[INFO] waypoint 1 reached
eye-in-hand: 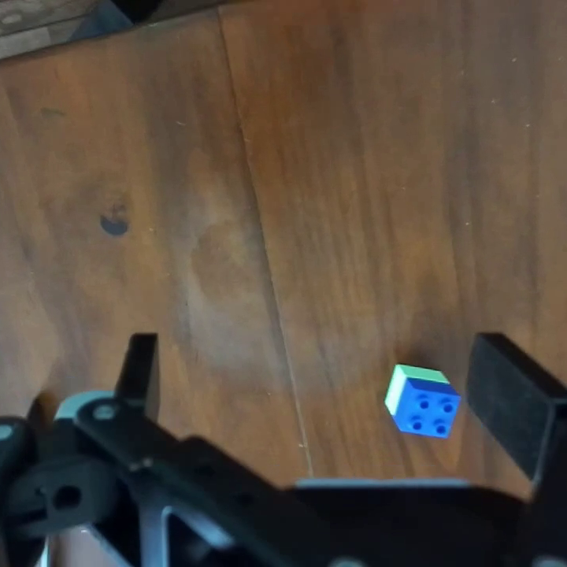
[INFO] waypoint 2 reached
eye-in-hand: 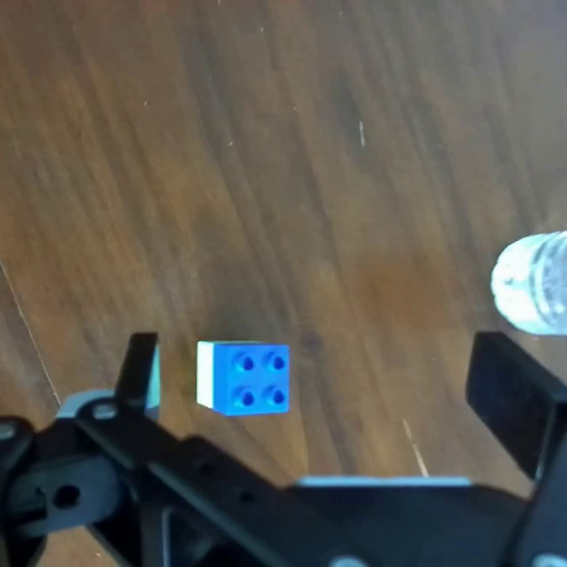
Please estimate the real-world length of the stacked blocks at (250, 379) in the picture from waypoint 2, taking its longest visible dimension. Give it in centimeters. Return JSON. {"answer_cm": 4.7}
